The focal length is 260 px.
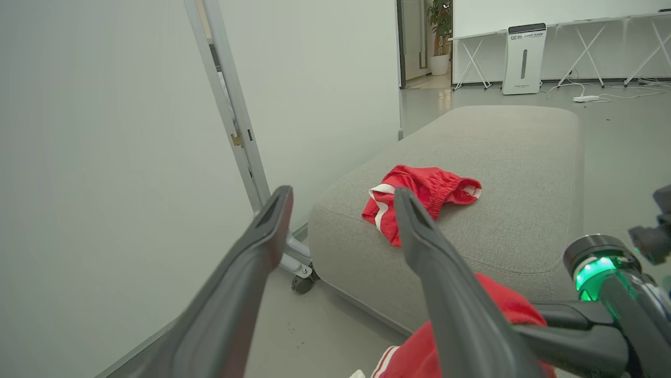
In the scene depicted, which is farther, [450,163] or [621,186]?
[621,186]

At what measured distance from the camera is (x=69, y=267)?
50.5cm

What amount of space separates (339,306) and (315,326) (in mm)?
88

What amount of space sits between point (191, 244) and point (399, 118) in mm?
1215

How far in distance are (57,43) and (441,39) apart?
5456 mm

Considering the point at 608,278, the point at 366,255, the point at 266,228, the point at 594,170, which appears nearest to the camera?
the point at 266,228

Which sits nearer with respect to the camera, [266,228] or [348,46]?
[266,228]

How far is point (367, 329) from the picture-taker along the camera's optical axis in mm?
666

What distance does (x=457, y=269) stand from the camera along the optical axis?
2.76 inches

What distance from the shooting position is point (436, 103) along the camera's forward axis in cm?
327.5

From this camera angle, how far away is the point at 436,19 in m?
4.514

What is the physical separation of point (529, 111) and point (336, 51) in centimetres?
79.1

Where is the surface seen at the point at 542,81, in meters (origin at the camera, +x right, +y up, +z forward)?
(2.593, 1.263, 3.131)

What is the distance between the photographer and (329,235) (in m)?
0.603

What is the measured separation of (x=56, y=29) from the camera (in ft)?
1.421

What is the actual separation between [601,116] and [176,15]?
9.619ft

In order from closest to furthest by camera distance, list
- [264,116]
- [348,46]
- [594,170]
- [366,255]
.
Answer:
[366,255] < [264,116] < [348,46] < [594,170]

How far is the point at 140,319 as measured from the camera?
0.625 meters

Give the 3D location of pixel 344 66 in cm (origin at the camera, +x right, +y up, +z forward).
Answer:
(3.8, 46.9, 104.8)

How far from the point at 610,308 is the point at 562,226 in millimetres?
371

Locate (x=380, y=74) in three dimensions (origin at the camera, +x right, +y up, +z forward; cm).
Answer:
(22.0, 52.3, 125.6)

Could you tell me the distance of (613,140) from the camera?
1.614 metres

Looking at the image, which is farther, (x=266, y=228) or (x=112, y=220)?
(x=112, y=220)
